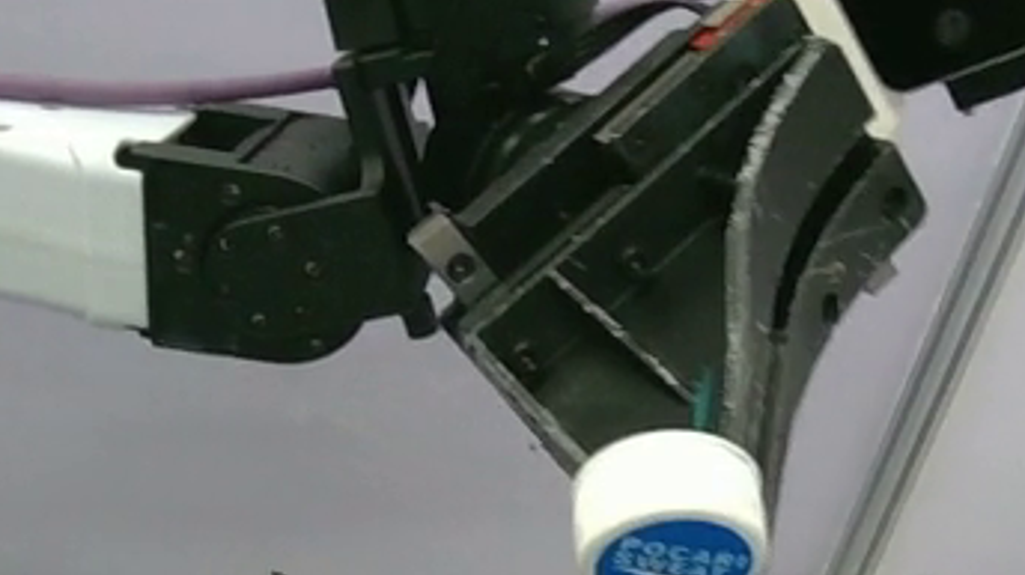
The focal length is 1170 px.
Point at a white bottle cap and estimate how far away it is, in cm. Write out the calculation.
Position in the image: (671, 525)
Edges: (573, 522), (767, 522)
Apparent span = 767 − 573 = 194 px
Actual span ≈ 2.9 cm
Depth = focal length × actual span ÷ apparent span = 1170 × 2.9 ÷ 194 = 17.5 cm
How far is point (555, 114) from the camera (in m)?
0.28
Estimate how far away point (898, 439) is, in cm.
101.1
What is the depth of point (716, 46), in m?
0.24
